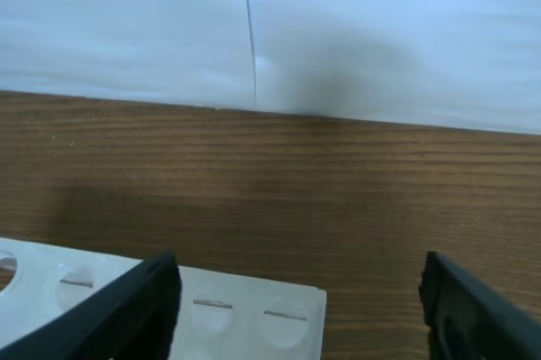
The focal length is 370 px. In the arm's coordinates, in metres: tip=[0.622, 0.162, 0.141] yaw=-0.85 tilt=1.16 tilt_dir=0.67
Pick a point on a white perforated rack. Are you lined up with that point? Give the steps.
White perforated rack: at (249, 319)
Spot straight below the gripper: (297, 311)
Offset right in the image: about -0.019 m
Offset up in the image: about -0.003 m
Image right, in the arm's axes = (cos(yaw), sin(yaw)) = (cos(-0.85), sin(-0.85)) = (0.660, -0.751)
Image up, in the arm's axes = (-sin(yaw), cos(yaw)) = (0.751, 0.660)
Move = offset right * image right + offset up * image up = -0.019 * (0.660, -0.751) + (-0.003) * (0.751, 0.660) = (-0.015, 0.012) m
New position = tip + move = (0.622, 0.162) + (-0.015, 0.012) = (0.607, 0.174) m
Distance to move = sqrt((-0.015)^2 + 0.012^2) = 0.019 m
Lined up (within 0.02 m)? 0.019 < 0.02, so yes
